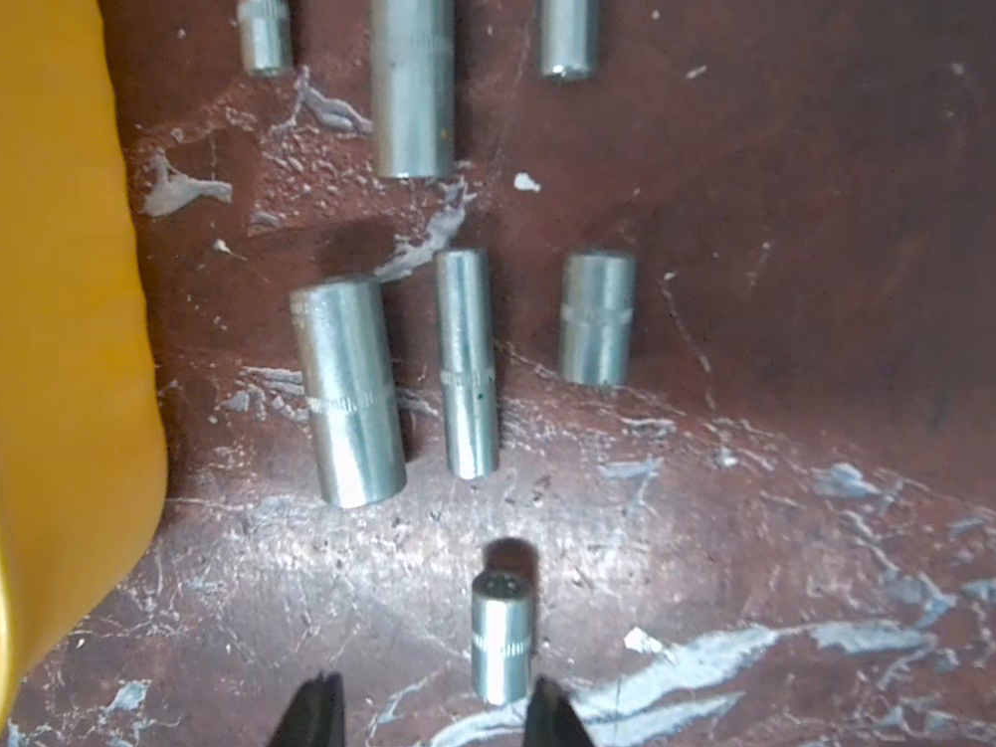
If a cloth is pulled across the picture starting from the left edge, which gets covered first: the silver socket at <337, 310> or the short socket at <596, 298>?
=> the silver socket
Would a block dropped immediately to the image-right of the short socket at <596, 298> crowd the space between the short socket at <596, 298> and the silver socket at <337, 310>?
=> no
